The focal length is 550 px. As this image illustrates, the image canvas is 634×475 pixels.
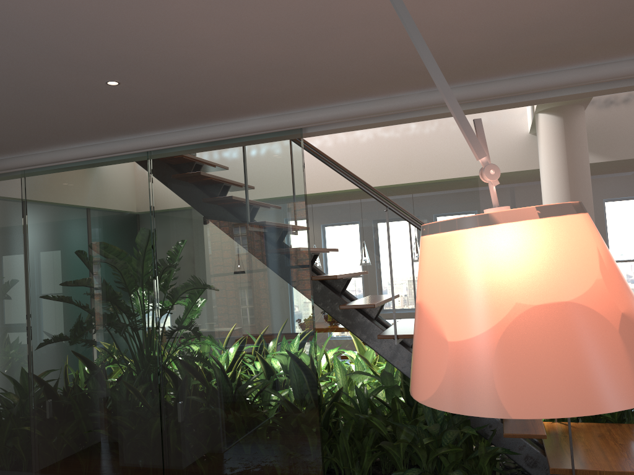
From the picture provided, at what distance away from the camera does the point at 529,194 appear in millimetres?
8966

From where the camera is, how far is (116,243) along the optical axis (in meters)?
3.15

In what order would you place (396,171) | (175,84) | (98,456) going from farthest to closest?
(396,171)
(98,456)
(175,84)

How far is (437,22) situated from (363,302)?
171cm

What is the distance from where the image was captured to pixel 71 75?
6.77ft

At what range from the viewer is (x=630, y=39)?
2.07 meters

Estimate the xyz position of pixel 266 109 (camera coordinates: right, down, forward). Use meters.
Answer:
(-0.25, -0.62, 2.67)

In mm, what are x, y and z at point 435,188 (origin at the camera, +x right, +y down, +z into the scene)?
(1087, -445, 5033)

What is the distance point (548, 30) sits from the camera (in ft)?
6.35

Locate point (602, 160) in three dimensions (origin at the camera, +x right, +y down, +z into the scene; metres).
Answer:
(2.33, -0.63, 4.48)

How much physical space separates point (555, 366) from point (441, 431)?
2375 millimetres

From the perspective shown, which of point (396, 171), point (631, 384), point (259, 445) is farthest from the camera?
point (396, 171)

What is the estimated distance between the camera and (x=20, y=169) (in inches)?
132

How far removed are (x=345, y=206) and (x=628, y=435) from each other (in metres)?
3.03

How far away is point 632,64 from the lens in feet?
7.42

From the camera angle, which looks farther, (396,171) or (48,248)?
(396,171)

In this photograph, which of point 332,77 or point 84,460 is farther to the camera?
point 84,460

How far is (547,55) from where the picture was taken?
2.18 m

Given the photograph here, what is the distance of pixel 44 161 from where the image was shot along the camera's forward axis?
10.5 ft

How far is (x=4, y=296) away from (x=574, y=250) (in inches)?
142

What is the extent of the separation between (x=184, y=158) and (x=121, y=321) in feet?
3.27

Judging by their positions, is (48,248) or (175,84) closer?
(175,84)

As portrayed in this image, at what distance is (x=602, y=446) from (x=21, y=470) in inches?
132
